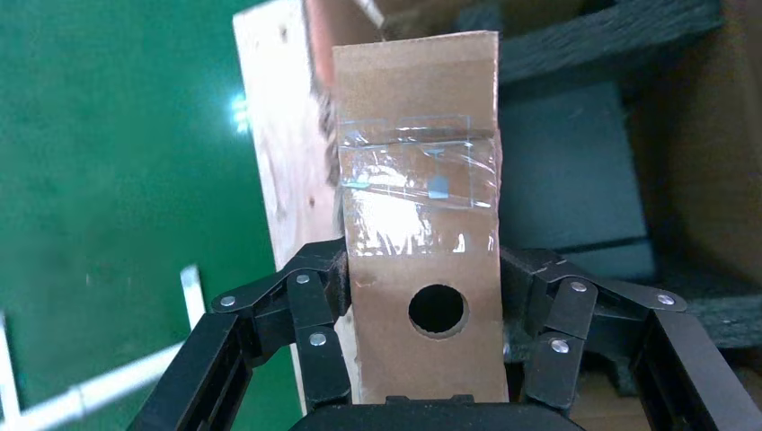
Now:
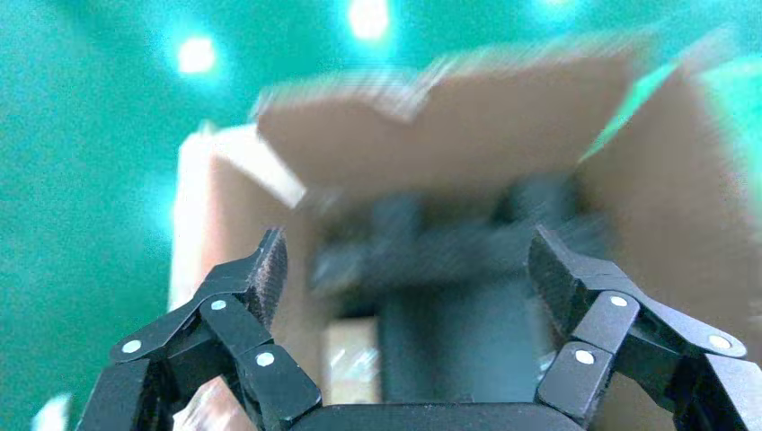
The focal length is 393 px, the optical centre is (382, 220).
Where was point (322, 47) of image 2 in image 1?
out of view
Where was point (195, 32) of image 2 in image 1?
out of view
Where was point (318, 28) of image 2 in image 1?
out of view
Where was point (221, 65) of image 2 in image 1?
out of view
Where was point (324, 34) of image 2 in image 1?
out of view
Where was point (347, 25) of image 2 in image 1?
out of view
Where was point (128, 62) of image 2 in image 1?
out of view
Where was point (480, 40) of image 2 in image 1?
out of view
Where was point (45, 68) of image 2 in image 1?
out of view
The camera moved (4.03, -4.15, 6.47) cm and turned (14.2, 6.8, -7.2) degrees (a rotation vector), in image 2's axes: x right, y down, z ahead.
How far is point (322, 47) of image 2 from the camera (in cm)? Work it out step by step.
Match in image 1: out of view, so can't triangulate
Estimated depth: about 42.9 cm
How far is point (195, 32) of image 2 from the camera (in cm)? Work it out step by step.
Match in image 1: out of view, so can't triangulate
Estimated depth: about 45.9 cm
